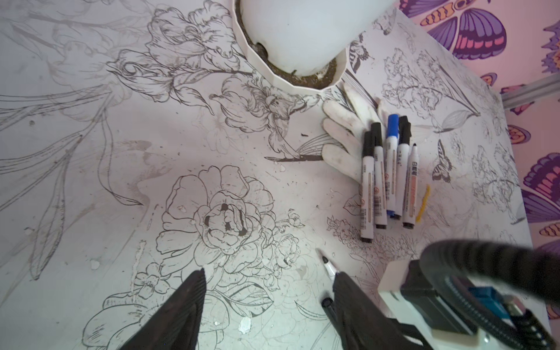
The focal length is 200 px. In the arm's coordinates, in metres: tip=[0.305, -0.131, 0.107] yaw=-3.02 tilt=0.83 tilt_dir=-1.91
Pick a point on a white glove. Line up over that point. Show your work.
White glove: pixel (343, 160)
Going straight down, the gripper lands at: (225, 256)
Offset right in the picture ≈ 0.145 m
Offset up in the picture ≈ 0.101 m
Picture right, in the arm's axes = (cos(yaw), sin(yaw)) = (cos(-3.02), sin(-3.02)) = (-0.993, -0.121)
Picture up, in the arm's axes = (-sin(yaw), cos(yaw)) = (0.121, -0.993)
Move = offset right × picture right + offset up × picture up = 0.145 × (-0.993, -0.121) + 0.101 × (0.121, -0.993) = (-0.132, -0.118) m
Target = tip + move = (0.305, -0.131) + (-0.132, -0.118) = (0.173, -0.249) m
Length of the move = √((-0.132)² + (-0.118)²) = 0.177 m
Already lined up (within 0.02 m)? 0.177 ≥ 0.02, so no
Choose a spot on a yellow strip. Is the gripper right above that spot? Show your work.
Yellow strip: pixel (423, 202)
Going straight down, the gripper lands at: (225, 256)
Offset right in the picture ≈ 0.298 m
Offset up in the picture ≈ 0.056 m
Picture right, in the arm's axes = (cos(yaw), sin(yaw)) = (cos(-3.02), sin(-3.02)) = (-0.993, -0.121)
Picture up, in the arm's axes = (-sin(yaw), cos(yaw)) = (0.121, -0.993)
Move = offset right × picture right + offset up × picture up = 0.298 × (-0.993, -0.121) + 0.056 × (0.121, -0.993) = (-0.289, -0.092) m
Target = tip + move = (0.305, -0.131) + (-0.289, -0.092) = (0.016, -0.223) m
Length of the move = √((-0.289)² + (-0.092)²) = 0.303 m
Lined up (within 0.02 m)? 0.303 ≥ 0.02, so no
